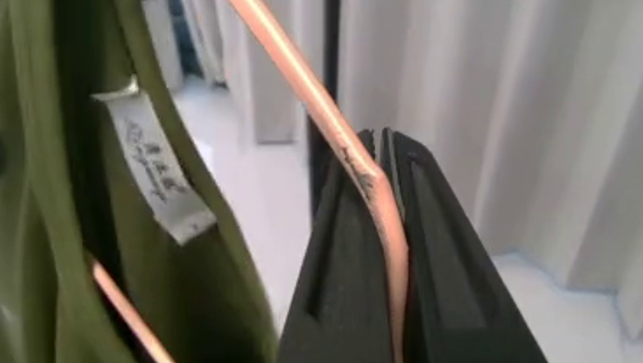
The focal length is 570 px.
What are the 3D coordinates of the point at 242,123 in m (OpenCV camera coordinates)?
(-0.277, -0.204, 1.995)

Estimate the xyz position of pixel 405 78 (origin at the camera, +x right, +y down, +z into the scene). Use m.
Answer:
(0.216, -0.267, 1.451)

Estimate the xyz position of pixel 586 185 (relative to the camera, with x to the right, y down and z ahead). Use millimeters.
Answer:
(601, 8, 1274)

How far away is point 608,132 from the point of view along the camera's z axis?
117.3 cm

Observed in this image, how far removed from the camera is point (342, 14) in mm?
1443

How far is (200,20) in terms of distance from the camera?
74.09 inches

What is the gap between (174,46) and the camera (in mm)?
2063

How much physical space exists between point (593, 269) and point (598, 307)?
0.107m

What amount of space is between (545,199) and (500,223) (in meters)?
0.136

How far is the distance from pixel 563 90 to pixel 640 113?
16.0 centimetres

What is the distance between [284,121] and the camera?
6.100 feet

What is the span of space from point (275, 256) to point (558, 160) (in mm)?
766

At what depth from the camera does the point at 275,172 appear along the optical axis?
1.817 metres

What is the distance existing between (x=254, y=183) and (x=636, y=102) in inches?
42.86

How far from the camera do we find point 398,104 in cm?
152.0

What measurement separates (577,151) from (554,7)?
1.132 feet

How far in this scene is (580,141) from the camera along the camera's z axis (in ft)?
4.093

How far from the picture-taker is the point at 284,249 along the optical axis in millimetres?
1578
